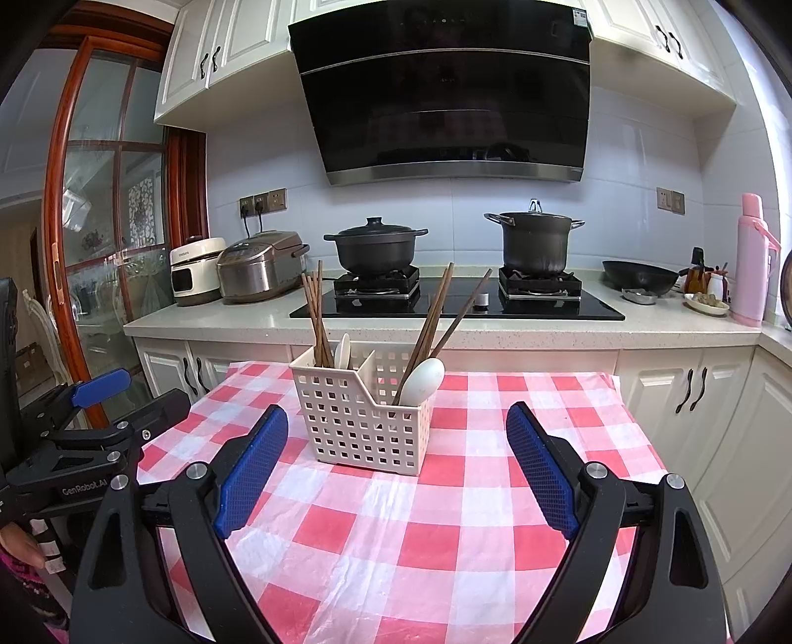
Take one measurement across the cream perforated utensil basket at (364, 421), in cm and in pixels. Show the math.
Real size ≈ 16.0 cm
Edge pixels: (350, 466), (367, 342)
Apparent size = √((367 - 350)² + (466 - 342)²) = 125 px
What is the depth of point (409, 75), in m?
0.674
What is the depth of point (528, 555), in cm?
21.5
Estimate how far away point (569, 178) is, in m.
0.836
